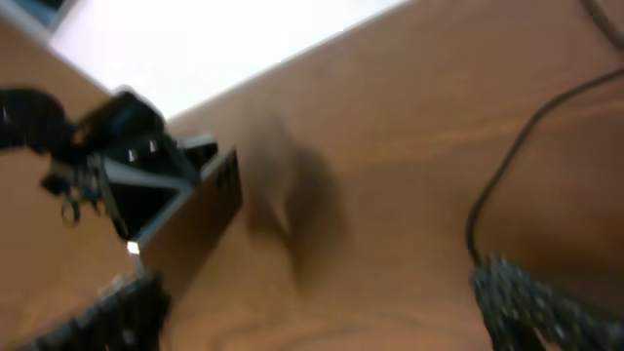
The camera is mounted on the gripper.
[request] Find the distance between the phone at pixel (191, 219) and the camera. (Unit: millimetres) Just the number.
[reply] 266
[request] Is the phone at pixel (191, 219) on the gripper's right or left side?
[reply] left
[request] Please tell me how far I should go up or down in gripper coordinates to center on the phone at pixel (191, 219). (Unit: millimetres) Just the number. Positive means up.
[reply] -75
